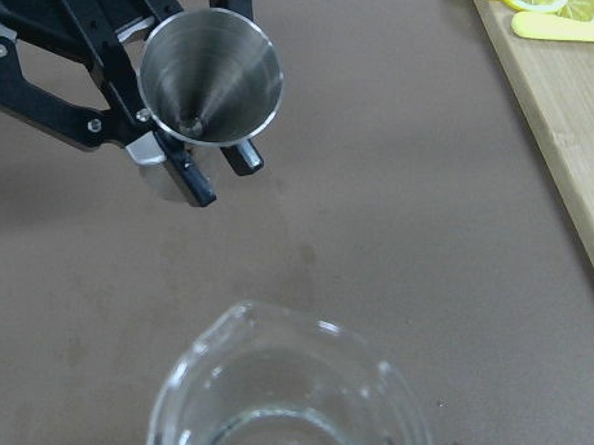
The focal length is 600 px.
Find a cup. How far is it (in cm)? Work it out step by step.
Location: (276, 378)
Edges: (170, 375), (399, 375)
Size in pixels = 399 - 170 = 229 px
Actual size ≈ 14.2 cm
Depth = focal length · actual size / size in pixels = 600 · 14.2 / 229 = 37.2 cm
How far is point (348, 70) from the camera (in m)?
0.469
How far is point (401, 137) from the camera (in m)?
0.447
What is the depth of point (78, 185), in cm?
40.8
